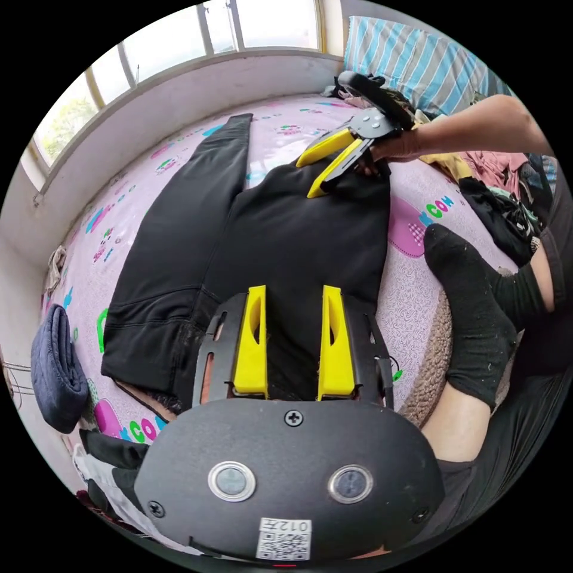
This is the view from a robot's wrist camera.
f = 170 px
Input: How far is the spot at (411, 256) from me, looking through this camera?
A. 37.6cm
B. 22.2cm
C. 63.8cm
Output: B
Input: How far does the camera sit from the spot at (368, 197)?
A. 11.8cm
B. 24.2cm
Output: B
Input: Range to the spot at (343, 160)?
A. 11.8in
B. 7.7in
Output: B
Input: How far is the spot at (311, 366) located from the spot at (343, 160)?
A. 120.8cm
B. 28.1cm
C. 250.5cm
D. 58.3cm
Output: B
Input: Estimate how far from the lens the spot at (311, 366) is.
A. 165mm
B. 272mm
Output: A
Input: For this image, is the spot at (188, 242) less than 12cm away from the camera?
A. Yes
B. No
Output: B
